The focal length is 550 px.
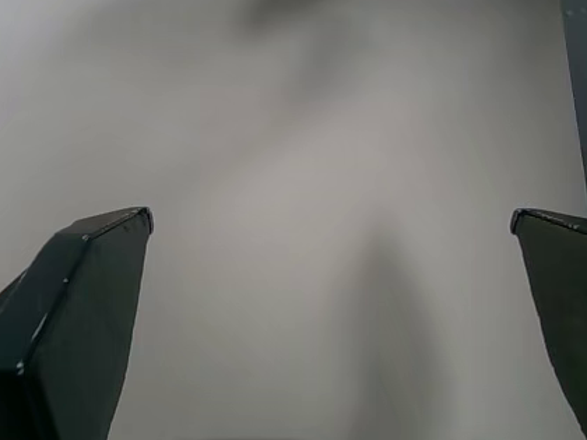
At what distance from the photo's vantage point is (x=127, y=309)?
0.088 meters

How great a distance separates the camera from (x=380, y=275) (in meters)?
0.166

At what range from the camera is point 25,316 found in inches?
2.51

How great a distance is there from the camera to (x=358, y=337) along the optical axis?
0.155m

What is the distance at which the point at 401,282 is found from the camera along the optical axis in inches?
6.49

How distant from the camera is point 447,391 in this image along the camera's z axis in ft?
0.478

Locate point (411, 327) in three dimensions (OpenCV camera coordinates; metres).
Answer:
(0.033, 0.030, 0.156)

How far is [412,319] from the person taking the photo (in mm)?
157

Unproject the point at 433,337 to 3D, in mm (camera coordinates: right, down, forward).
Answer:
(39, 32, 154)

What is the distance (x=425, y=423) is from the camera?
0.465ft

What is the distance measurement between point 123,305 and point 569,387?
0.069 metres

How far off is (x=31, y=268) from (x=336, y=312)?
102mm

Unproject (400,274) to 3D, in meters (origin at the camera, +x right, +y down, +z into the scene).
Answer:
(0.032, 0.016, 0.166)

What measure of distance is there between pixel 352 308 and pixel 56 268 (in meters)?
0.104

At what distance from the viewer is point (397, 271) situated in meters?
0.167
